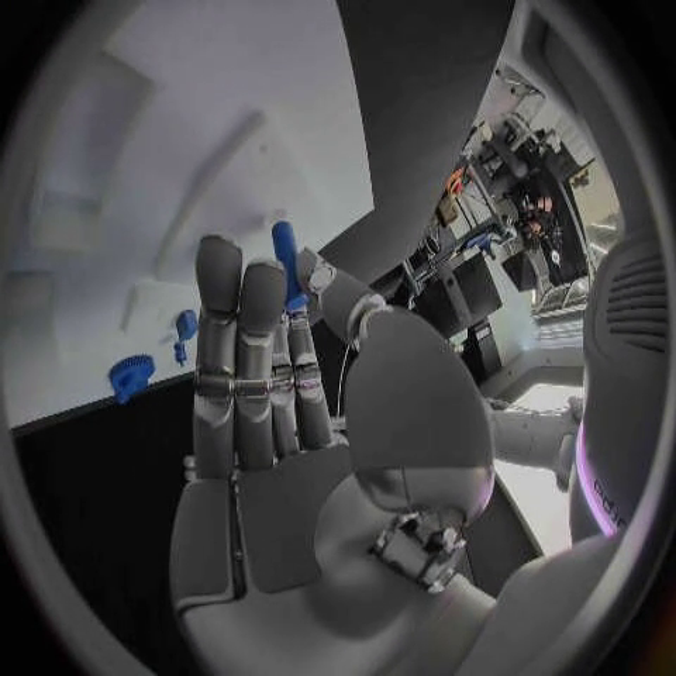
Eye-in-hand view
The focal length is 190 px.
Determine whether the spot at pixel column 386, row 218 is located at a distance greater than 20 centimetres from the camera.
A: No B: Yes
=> B: Yes
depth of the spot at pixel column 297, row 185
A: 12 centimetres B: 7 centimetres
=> A: 12 centimetres
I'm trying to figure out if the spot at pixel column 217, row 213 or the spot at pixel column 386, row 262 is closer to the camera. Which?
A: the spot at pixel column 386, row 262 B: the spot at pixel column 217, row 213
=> B: the spot at pixel column 217, row 213
